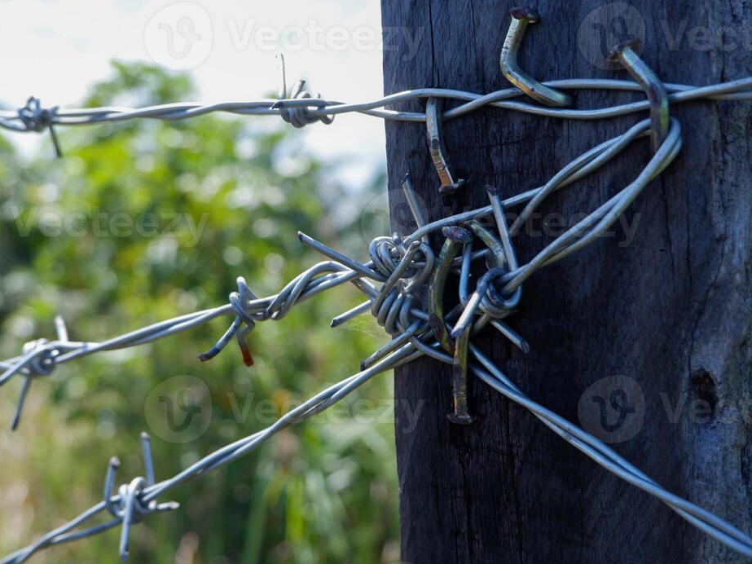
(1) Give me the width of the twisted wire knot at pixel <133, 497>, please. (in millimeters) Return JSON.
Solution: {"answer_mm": 22}
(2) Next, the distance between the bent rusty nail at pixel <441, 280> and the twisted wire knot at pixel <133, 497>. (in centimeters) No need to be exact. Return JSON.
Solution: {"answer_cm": 11}
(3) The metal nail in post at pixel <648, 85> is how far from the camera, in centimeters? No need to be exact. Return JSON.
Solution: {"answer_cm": 21}
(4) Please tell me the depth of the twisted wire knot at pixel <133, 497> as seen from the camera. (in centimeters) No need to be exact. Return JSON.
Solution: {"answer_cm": 28}
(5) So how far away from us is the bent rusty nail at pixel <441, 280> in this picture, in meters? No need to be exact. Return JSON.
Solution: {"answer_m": 0.23}
